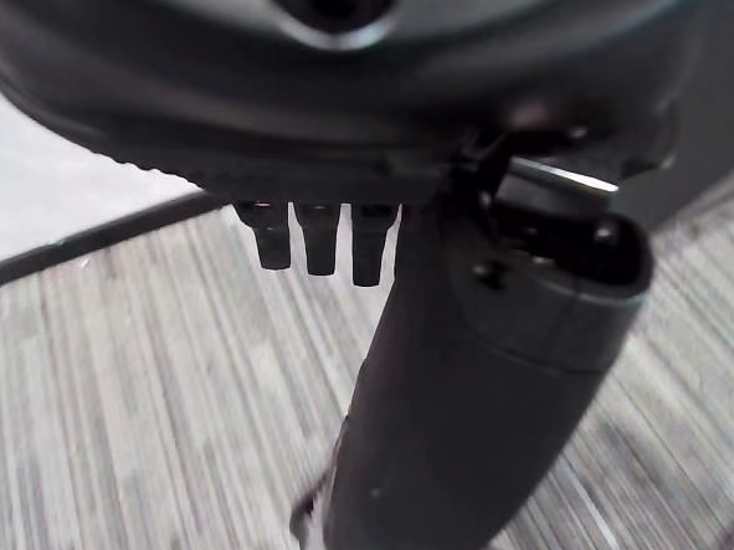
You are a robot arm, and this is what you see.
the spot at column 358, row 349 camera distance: 601 mm
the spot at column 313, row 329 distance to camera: 615 mm
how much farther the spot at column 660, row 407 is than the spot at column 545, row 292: 487 mm
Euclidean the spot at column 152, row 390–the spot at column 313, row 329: 268 mm
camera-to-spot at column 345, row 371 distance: 587 mm
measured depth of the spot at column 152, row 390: 587 mm
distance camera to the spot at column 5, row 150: 526 mm
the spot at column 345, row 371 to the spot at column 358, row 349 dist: 40 mm
